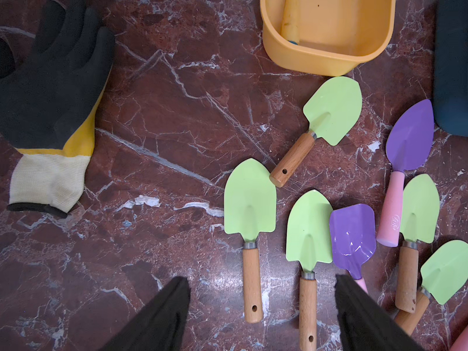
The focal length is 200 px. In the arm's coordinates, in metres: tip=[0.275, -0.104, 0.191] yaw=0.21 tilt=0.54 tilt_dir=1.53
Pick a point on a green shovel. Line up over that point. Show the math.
Green shovel: pixel (251, 199)
Spot straight below the gripper: (242, 220)
Gap right in the image: about 0.013 m
Gap up in the image: about 0.027 m
Image right, in the arm's axes = (cos(yaw), sin(yaw)) = (cos(0.21), sin(0.21)) = (0.978, 0.208)
Image up, in the arm's axes = (-sin(yaw), cos(yaw)) = (-0.208, 0.978)
Move = gap right * image right + gap up * image up = 0.013 * (0.978, 0.208) + 0.027 * (-0.208, 0.978) = (0.007, 0.029) m
Goal = tip + move = (0.275, -0.104) + (0.007, 0.029) = (0.282, -0.075) m
Length of the move = sqrt(0.007^2 + 0.029^2) = 0.030 m
Lined up already (within 0.02 m)? 0.030 >= 0.02, so no
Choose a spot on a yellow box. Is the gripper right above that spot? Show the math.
Yellow box: pixel (344, 28)
Spot straight below the gripper: (242, 220)
Gap right in the image: about 0.155 m
Gap up in the image: about 0.265 m
Image right, in the arm's axes = (cos(yaw), sin(yaw)) = (cos(0.21), sin(0.21)) = (0.978, 0.208)
Image up, in the arm's axes = (-sin(yaw), cos(yaw)) = (-0.208, 0.978)
Move = gap right * image right + gap up * image up = 0.155 * (0.978, 0.208) + 0.265 * (-0.208, 0.978) = (0.096, 0.291) m
Goal = tip + move = (0.275, -0.104) + (0.096, 0.291) = (0.371, 0.187) m
Length of the move = sqrt(0.096^2 + 0.291^2) = 0.306 m
Lined up (within 0.02 m)? 0.306 >= 0.02, so no
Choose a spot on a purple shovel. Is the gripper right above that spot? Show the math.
Purple shovel: pixel (411, 138)
Spot straight below the gripper: (242, 220)
Gap right in the image: about 0.261 m
Gap up in the image: about 0.112 m
Image right, in the arm's axes = (cos(yaw), sin(yaw)) = (cos(0.21), sin(0.21)) = (0.978, 0.208)
Image up, in the arm's axes = (-sin(yaw), cos(yaw)) = (-0.208, 0.978)
Move = gap right * image right + gap up * image up = 0.261 * (0.978, 0.208) + 0.112 * (-0.208, 0.978) = (0.232, 0.164) m
Goal = tip + move = (0.275, -0.104) + (0.232, 0.164) = (0.507, 0.060) m
Length of the move = sqrt(0.232^2 + 0.164^2) = 0.284 m
Lined up (within 0.02 m)? 0.284 >= 0.02, so no
